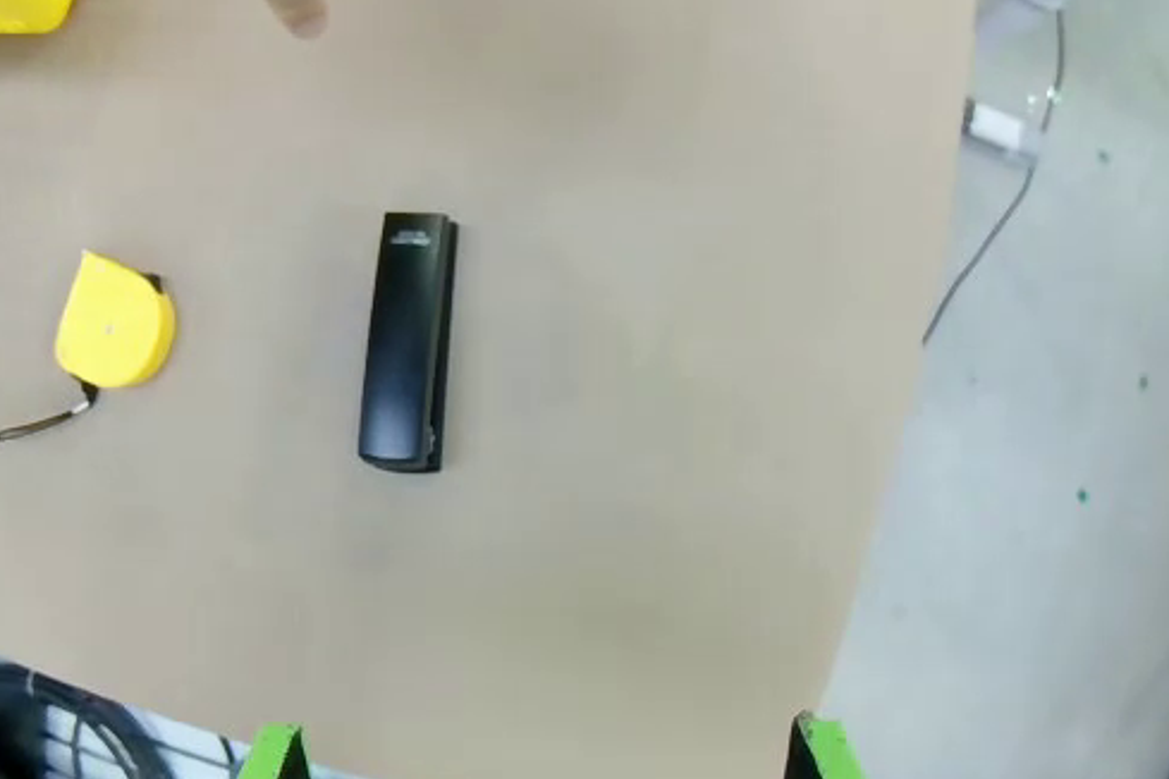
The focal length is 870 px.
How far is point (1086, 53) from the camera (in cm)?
123.1
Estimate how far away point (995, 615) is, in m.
1.350
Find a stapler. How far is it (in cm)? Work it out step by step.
Location: (409, 340)
Edges: (398, 472), (416, 214)
Size in the image = √((416 - 398)² + (472 - 214)²) = 259 px
Actual size ≈ 11.2 cm
Distance from the camera = focal length · actual size / size in the image = 870 · 11.2 / 259 = 37.6 cm
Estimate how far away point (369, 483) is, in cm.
41.3
